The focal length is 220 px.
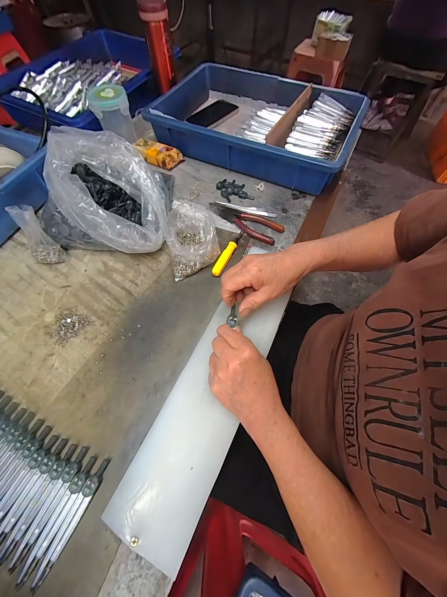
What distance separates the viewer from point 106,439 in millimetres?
267

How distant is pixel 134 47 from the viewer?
660 millimetres

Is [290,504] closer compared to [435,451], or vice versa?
[435,451]

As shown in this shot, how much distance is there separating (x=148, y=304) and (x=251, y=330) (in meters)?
0.166

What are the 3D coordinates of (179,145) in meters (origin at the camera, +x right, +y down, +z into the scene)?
(-0.098, -0.345, 0.500)

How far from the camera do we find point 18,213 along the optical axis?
1.078 ft

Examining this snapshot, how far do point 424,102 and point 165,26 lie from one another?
5.465 feet

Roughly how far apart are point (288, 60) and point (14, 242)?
7.375 ft

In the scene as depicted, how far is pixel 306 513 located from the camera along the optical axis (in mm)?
209

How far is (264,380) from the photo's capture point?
0.815 ft

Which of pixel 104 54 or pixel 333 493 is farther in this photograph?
pixel 104 54

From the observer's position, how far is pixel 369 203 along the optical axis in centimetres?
127.3

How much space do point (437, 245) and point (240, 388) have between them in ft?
0.803

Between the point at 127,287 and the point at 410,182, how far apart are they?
5.582ft

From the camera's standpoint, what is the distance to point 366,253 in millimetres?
297

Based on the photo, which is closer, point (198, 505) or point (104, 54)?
point (198, 505)

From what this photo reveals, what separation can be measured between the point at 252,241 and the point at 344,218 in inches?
42.91

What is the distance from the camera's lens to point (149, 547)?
219 millimetres

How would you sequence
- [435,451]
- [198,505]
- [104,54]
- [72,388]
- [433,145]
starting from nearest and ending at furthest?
[435,451] → [198,505] → [72,388] → [104,54] → [433,145]

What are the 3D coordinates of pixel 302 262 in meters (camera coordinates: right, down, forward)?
(0.101, -0.046, 0.281)

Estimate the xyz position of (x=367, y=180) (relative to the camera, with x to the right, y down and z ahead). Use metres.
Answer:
(0.877, -0.721, 1.351)

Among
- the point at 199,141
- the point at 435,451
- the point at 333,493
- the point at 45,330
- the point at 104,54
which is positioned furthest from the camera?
the point at 104,54

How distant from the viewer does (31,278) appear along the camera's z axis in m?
0.368
